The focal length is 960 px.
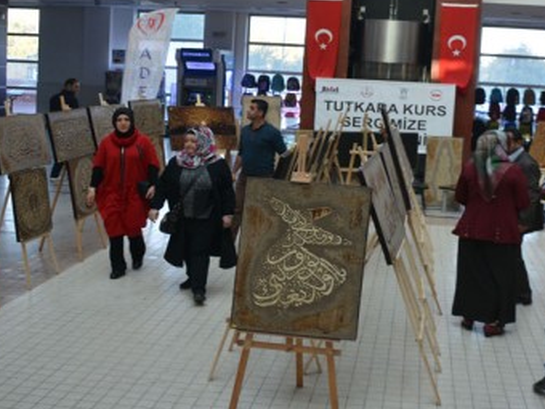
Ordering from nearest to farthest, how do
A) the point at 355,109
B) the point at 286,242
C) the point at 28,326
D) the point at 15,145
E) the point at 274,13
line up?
the point at 286,242, the point at 28,326, the point at 15,145, the point at 355,109, the point at 274,13

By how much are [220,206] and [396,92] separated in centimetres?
572

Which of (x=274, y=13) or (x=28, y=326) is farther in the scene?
(x=274, y=13)

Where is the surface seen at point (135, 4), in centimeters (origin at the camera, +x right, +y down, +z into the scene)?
(-325, -476, 2273)

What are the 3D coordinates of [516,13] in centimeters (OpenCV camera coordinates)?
(487, -380, 1886)

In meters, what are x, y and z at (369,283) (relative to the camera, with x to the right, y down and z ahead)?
(0.89, 0.72, 8.74)

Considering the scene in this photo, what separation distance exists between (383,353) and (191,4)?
16462 millimetres

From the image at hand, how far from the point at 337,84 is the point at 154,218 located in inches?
233

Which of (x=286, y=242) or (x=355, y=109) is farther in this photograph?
(x=355, y=109)

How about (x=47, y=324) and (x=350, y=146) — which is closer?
(x=47, y=324)

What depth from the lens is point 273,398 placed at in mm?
5734

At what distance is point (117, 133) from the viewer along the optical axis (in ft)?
27.6

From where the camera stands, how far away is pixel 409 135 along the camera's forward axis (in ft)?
37.8

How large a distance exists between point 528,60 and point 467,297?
756 inches

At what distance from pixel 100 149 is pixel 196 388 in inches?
126

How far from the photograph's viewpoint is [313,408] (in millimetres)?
5614

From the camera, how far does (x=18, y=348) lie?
21.1ft

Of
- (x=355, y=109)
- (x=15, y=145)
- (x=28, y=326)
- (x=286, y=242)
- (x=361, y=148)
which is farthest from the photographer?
(x=355, y=109)

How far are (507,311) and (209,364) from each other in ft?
7.55

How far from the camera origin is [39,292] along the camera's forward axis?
7891 mm

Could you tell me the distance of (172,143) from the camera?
12.2 m

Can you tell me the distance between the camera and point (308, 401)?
225 inches

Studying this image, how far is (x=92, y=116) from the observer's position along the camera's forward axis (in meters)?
9.80
